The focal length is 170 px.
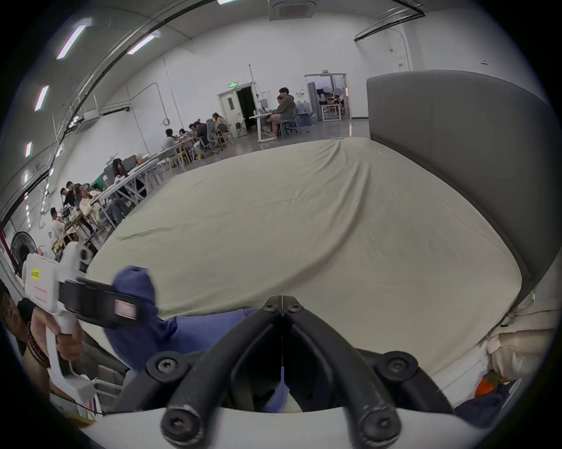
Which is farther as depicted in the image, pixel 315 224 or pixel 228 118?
pixel 228 118

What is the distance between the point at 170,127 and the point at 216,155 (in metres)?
4.168

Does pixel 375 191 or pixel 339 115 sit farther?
pixel 339 115

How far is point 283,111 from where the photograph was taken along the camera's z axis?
341.5 cm

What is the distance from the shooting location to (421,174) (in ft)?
1.841

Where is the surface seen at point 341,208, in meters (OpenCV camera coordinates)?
(0.183, -0.048, 0.484)

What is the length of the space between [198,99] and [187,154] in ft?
10.240

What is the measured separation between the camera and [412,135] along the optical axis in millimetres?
617

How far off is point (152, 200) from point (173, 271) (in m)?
0.942

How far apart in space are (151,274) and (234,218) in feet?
1.140

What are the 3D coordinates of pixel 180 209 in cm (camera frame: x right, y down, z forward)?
(-50.0, -7.5, 72.8)

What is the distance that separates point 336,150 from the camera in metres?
0.946

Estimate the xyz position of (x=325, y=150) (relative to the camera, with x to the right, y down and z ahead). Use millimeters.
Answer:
(286, -475, 973)

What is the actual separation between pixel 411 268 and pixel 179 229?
0.755m

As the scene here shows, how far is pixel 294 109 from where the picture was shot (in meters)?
3.493

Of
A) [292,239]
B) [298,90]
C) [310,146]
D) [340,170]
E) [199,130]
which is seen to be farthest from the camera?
[298,90]

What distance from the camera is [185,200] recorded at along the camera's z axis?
79.4 centimetres

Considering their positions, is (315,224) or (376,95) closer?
(315,224)

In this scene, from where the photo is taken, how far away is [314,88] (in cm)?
504.3

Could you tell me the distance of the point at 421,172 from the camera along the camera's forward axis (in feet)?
1.869

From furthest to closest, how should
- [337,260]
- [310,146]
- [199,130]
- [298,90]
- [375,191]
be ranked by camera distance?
[298,90] → [199,130] → [310,146] → [375,191] → [337,260]

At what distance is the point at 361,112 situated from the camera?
18.144 ft

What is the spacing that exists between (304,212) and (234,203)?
299 millimetres
